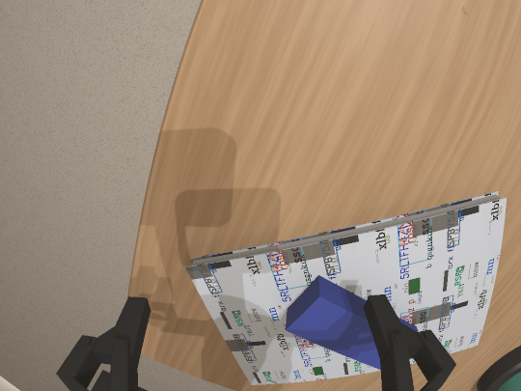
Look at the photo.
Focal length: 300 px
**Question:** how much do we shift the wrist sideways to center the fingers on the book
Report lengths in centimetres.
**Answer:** I need to move sideways to line up with the book, and the move is 5.7 cm to the right.

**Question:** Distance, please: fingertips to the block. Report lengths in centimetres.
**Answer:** The distance from the fingertips to the block is 5.0 cm.

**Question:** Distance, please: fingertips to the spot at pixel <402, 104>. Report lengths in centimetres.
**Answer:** The Euclidean distance from the gripper fingertips to the spot at pixel <402, 104> is 11.4 cm.

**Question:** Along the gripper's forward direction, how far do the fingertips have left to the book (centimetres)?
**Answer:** The fingertips would come level with the book after a forward move of 2.6 cm.

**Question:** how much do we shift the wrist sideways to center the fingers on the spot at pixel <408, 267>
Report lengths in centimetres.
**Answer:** The lateral shift required before the jaws line up with the spot at pixel <408, 267> is 8.4 cm to the right.

